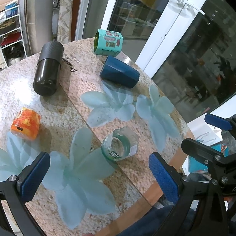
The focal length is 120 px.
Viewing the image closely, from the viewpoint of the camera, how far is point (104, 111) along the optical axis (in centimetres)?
32.3

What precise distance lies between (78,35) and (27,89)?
145.9 cm

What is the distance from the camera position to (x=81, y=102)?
1.016 ft

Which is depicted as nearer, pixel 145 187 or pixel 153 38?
pixel 145 187

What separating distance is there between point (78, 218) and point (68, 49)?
0.557 meters

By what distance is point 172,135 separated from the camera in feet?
1.243

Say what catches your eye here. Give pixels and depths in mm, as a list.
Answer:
- black cylinder flask (48,73): 240 mm
- teal box (108,42): 359 mm
- dark blue cup (119,74): 338 mm
- round table (69,99): 301 mm

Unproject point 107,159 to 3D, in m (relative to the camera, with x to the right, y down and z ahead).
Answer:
(-0.023, 0.099, 0.272)

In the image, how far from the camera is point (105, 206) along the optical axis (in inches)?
8.69

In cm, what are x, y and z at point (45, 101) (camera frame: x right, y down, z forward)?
(-19.3, -4.6, 27.3)

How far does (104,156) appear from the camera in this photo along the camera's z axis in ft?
0.893

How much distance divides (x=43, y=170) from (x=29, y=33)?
1.657m

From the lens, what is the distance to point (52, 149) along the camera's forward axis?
23.4 centimetres

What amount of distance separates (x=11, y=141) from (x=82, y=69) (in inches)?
12.17

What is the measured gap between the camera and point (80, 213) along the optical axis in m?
0.194

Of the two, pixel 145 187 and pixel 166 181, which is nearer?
pixel 166 181

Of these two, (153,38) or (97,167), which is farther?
(153,38)

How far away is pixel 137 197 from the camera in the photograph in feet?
0.835
